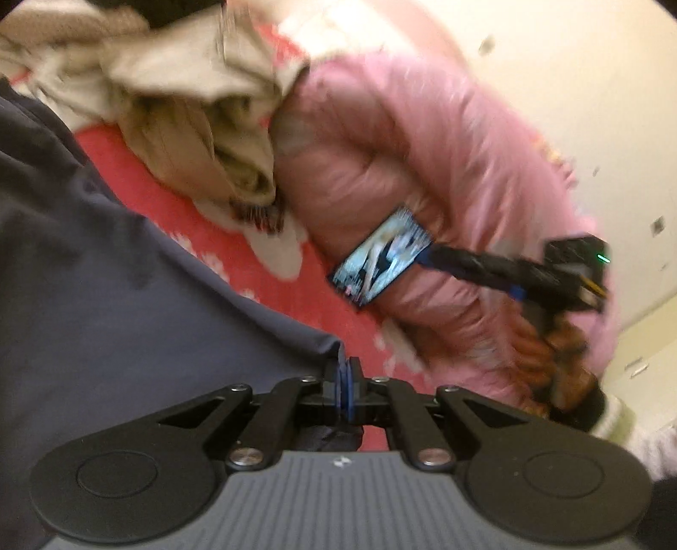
1. I want to know how far the pink padded jacket near (423, 168) is from the camera. A rough figure will do.
I'd estimate 16 inches.
2. I want to know how far point (205, 183) is from the camera. A rough figure will do.
I'd estimate 12 inches.
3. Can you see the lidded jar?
No
4. Estimate the distance between the camera and point (165, 348). A rough figure will do.
Approximately 7 inches.
5. Locate the bedspread and estimate the distance from the camera (inches).
(176, 211), 12 inches
6. Quick check: how far is point (287, 271) from the dark navy garment near (104, 271)? A rough figure will do.
About 9 inches, straight-line.
